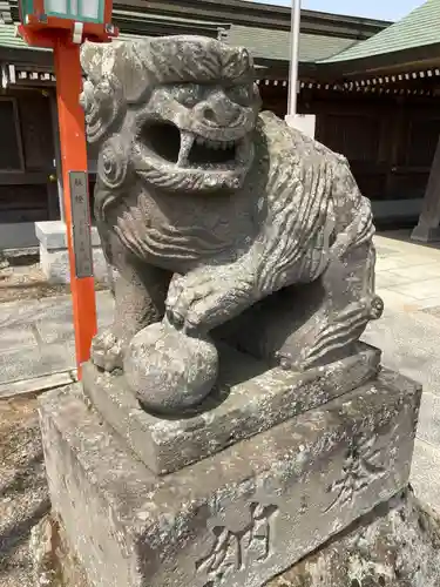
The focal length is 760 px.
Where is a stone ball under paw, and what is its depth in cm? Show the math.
Position in the image: (170, 369)
Edges: (124, 358), (216, 379)
Size in pixels = √((216 − 124)² + (379 − 358)²) = 94 px
Physical size ≈ 20.9 cm
Depth = focal length × physical size ÷ size in pixels = 760 × 20.9 ÷ 94 = 169.0 cm
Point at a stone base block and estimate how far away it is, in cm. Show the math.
Position in the image: (225, 405)
Edges: (113, 426), (378, 370)
Size in pixels = √((378 − 113)² + (426 − 370)²) = 271 px
Physical size ≈ 65.5 cm
Depth = focal length × physical size ÷ size in pixels = 760 × 65.5 ÷ 271 = 183.7 cm
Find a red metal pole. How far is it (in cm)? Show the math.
Position in the image: (68, 166)
Edges: (66, 39), (80, 377)
Size in pixels = √((80 − 66)² + (377 − 39)²) = 338 px
Physical size ≈ 128.4 cm
Depth = focal length × physical size ÷ size in pixels = 760 × 128.4 ÷ 338 = 288.7 cm
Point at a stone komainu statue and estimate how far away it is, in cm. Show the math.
Position in the image: (218, 223)
Edges: (141, 40), (285, 368)
Size in pixels = √((285 − 141)² + (368 − 40)²) = 358 px
Physical size ≈ 81.4 cm
Depth = focal length × physical size ÷ size in pixels = 760 × 81.4 ÷ 358 = 172.8 cm
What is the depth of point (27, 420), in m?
2.906
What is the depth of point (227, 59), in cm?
155.5
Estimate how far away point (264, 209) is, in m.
1.754
